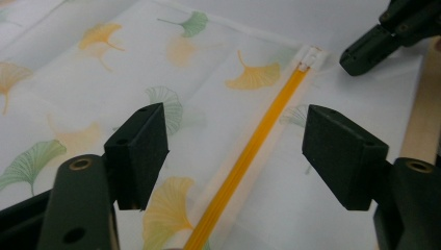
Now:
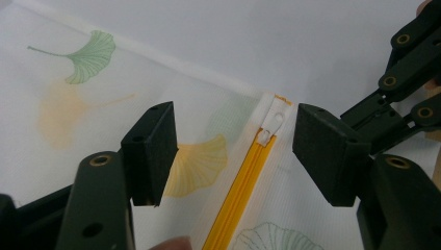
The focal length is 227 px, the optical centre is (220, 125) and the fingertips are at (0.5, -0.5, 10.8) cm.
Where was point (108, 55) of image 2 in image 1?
[204, 24]
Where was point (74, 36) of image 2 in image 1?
[181, 14]
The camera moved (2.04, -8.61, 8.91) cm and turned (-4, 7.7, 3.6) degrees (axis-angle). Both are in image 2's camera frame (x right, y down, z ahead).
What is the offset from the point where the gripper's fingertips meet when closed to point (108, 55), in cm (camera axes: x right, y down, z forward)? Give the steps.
In image 1: (204, 24)
Lens distortion: small
With the camera's turn undone = (204, 24) rotated by (4, -7.7, -3.6) degrees = (164, 4)
Parallax in x = 164 - 108 = 56 px
Pixels from centre = 164 - 220 = -56 px
Depth = (focal length × move right - pixels from centre × move ahead) / parallax = (227 × 2.04 - (-56) × 8.91) / 56 = (463.08 - (-498.96)) / 56 = 962.04 / 56 = 17.2 cm
Right of the camera = (x - centre x) × depth / focal length = (108 - 220) × 17.2 / 227 = -8.5 cm
Down from the camera = (y - centre y) × depth / focal length = (55 - 125) × 17.2 / 227 = -5.3 cm
Offset = (right, down, depth) - fingertips = (-8.5, -5.3, 17.2) - (0.5, -0.5, 10.8) = (-9.0, -4.8, 6.4) cm
Is that point where the fingertips would close? no
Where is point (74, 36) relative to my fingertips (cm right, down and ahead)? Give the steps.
In image 1: (181, 14)
Lens distortion: small
With the camera's turn undone = (181, 14) rotated by (4, -7.7, -3.6) degrees = (138, -7)
Parallax in x = 138 - 74 = 64 px
Pixels from centre = 138 - 220 = -82 px
Depth = (focal length × move right - pixels from centre × move ahead) / parallax = (227 × 2.04 - (-82) × 8.91) / 64 = (463.08 - (-730.62)) / 64 = 1193.7 / 64 = 18.7 cm
Right of the camera ≈ -12.3 cm
Down from the camera ≈ -7.3 cm
Offset = (right, down, depth) - fingertips = (-12.3, -7.3, 18.7) - (0.5, -0.5, 10.8) = (-12.8, -6.8, 7.9) cm
Is that point where the fingertips would close? no
